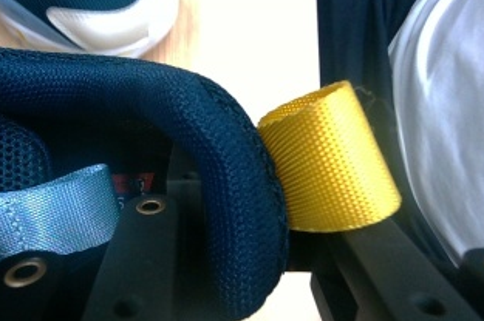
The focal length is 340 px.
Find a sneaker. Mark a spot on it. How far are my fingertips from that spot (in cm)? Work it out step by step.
Where the fingertips would meet: at (225, 149), depth ~ 10.8 cm
Sneaker: at (99, 16), depth ~ 18.8 cm
Ahead = object depth - fingertip depth = 18.8 - 10.8 = 8.0 cm
Right of the fingertips ~ -6.7 cm
Down from the fingertips ~ -7.9 cm
Total distance = sqrt(ahead**2 + right**2 + down**2) = sqrt(8.0**2 + (-6.7)**2 + (-7.9)**2) = 13.1 cm
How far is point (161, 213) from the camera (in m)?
0.08
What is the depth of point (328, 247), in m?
0.08
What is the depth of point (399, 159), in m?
0.28
